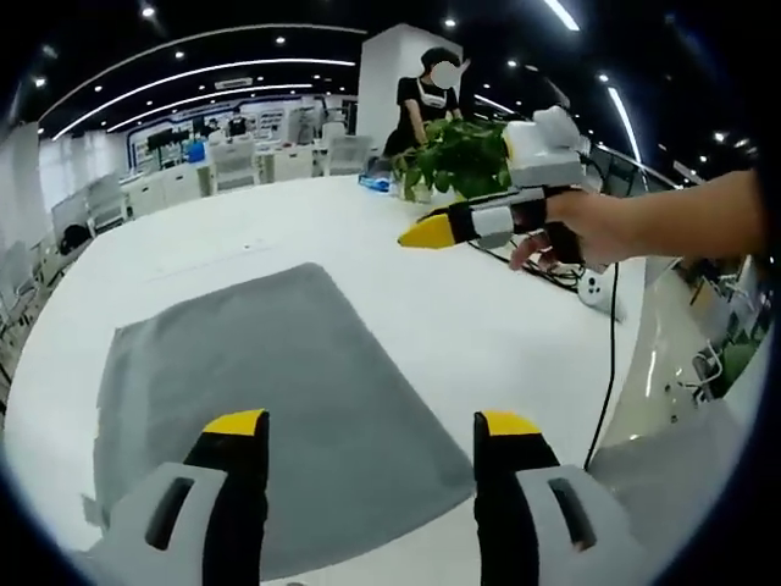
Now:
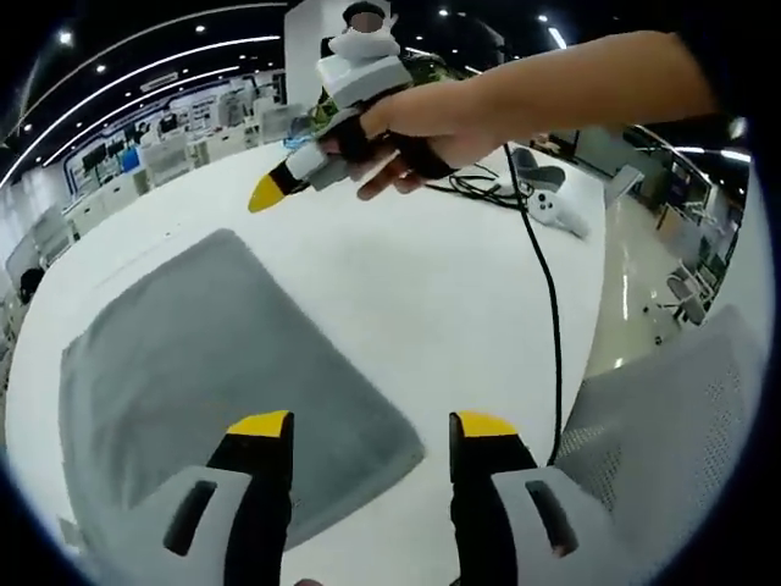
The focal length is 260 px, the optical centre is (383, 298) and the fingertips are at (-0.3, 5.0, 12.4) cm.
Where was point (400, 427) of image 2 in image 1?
[460, 464]
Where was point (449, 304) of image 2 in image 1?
[511, 371]
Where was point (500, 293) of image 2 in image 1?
[551, 367]
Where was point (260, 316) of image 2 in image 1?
[340, 352]
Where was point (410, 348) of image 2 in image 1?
[477, 403]
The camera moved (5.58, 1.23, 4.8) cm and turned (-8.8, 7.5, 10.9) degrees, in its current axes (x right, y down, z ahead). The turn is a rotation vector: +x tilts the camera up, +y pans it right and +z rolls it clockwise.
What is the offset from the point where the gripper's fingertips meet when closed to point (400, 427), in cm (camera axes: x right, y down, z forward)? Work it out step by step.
In image 1: (460, 464)
Lens distortion: too large to triangulate
Depth ≈ 16.1 cm
Right of the camera ≈ 1.2 cm
Down from the camera ≈ 8.7 cm
Offset = (right, down, depth) − fingertips = (1.2, 8.7, 16.1) − (-0.3, 5.0, 12.4) = (1.5, 3.7, 3.7) cm
Is that point where the fingertips would close? no
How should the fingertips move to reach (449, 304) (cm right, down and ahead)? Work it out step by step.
In image 1: (511, 371)
Lens distortion: too large to triangulate
Depth ≈ 24.6 cm
Right of the camera ≈ 6.4 cm
Down from the camera ≈ 0.6 cm
Offset = (right, down, depth) − fingertips = (6.4, 0.6, 24.6) − (-0.3, 5.0, 12.4) = (6.7, -4.4, 12.2) cm
Is that point where the fingertips would close? no
